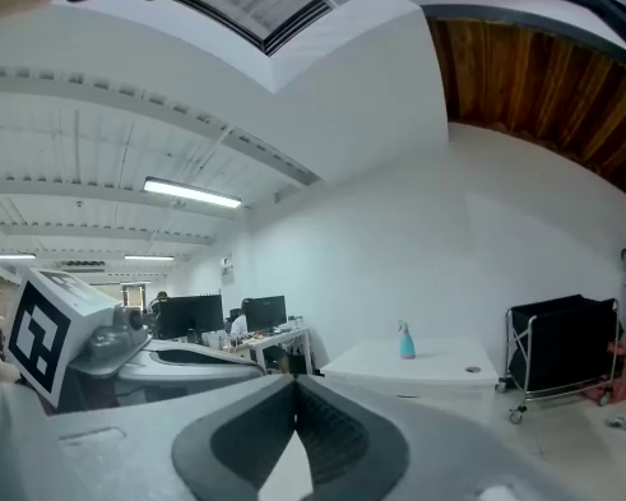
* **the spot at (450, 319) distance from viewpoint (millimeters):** 1537
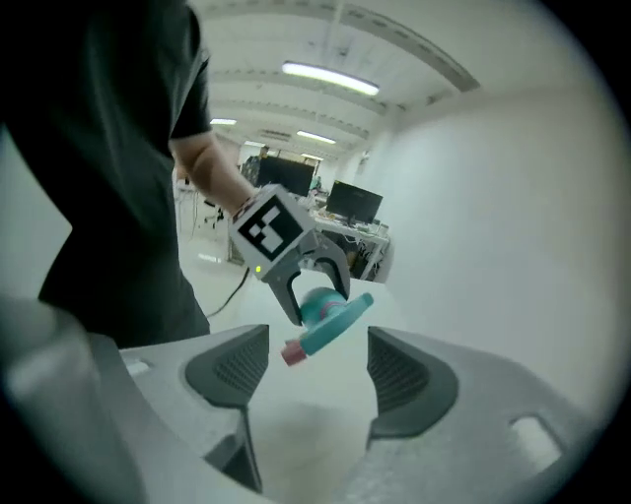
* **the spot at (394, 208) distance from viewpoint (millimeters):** 1782
